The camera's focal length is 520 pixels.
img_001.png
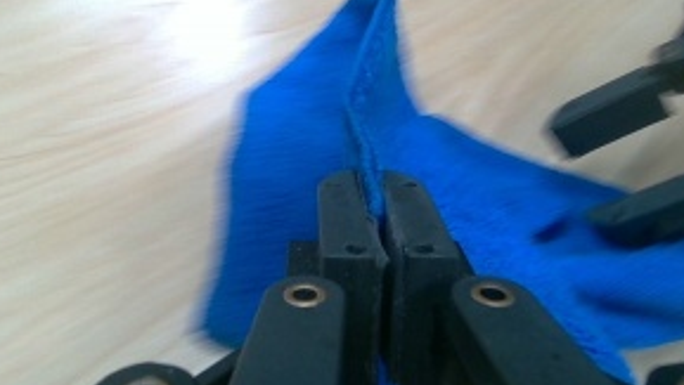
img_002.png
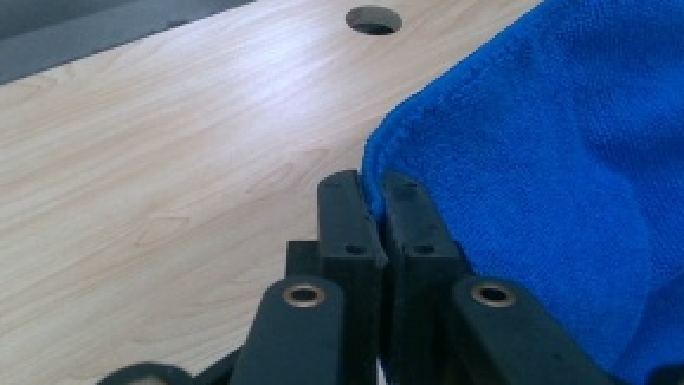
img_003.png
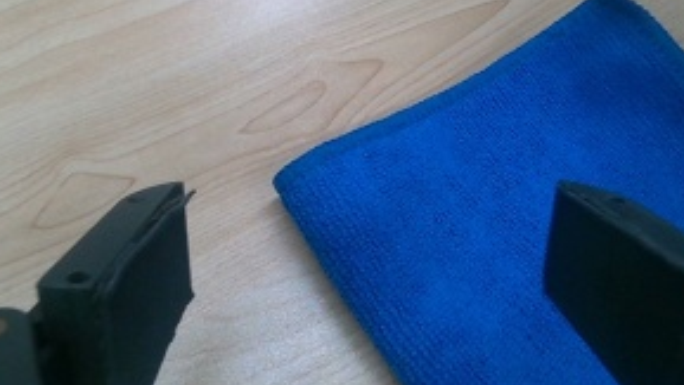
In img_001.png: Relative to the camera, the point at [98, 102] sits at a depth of 22.5 centimetres.
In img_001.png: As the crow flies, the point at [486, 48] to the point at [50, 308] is 24.1 centimetres.
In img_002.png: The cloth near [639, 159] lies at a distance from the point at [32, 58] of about 148.1 centimetres.
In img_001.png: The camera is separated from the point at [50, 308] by 16.6 centimetres.
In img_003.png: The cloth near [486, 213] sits 16.4 centimetres from the camera.
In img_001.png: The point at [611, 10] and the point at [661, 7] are 3.5 centimetres apart.
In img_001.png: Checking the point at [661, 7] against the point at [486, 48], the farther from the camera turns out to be the point at [661, 7].
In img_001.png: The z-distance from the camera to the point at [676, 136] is 25.5 centimetres.
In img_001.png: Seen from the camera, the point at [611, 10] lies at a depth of 32.1 centimetres.
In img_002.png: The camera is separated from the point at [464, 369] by 7.4 centimetres.
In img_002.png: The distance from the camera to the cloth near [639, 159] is 19.0 centimetres.
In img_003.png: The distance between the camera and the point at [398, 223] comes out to 15.6 centimetres.
